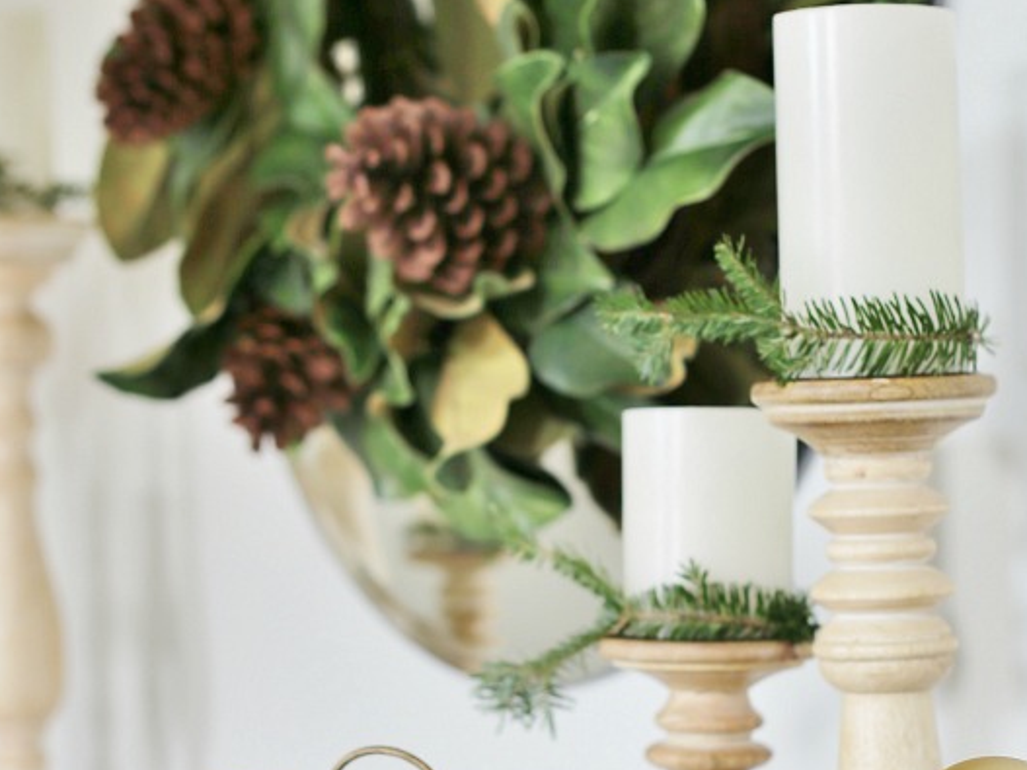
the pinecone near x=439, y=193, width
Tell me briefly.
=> Around 0.08m across.
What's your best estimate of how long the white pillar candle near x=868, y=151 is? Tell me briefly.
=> Roughly 0.10m.
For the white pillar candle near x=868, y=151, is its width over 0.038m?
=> yes
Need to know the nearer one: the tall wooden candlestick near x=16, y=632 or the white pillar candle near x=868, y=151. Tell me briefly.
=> The white pillar candle, by the look of it.
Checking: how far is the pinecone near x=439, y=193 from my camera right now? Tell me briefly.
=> Maybe 1.58m.
